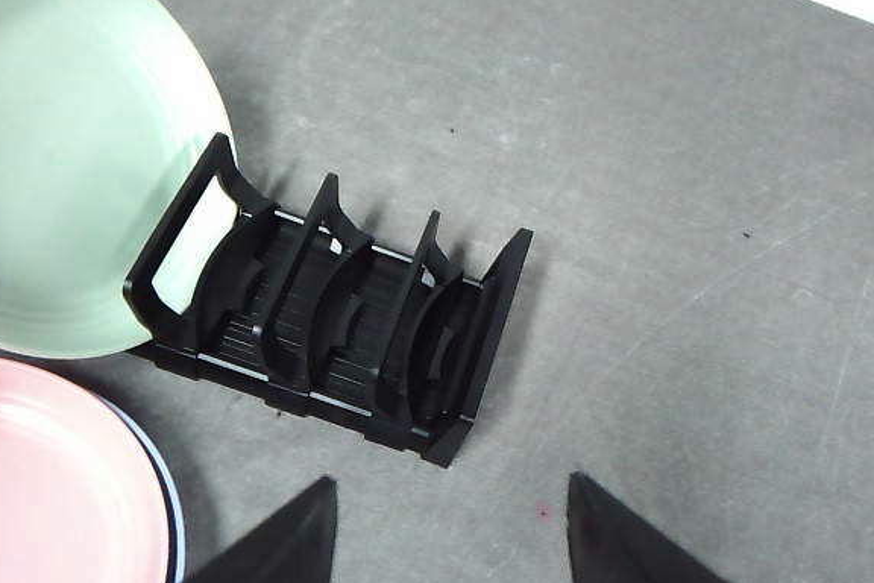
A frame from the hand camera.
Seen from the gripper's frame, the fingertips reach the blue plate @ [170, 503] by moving 5.3 inches left, 4.9 inches down and 6.9 inches forward.
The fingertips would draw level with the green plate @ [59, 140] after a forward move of 10.2 inches.
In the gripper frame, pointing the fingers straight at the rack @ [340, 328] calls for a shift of 2.5 inches left and 2.7 inches down.
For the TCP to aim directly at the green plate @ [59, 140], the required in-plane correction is 7.9 inches left and 1.5 inches up.
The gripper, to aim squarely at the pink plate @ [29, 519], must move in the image down.
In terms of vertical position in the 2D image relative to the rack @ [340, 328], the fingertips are further down.
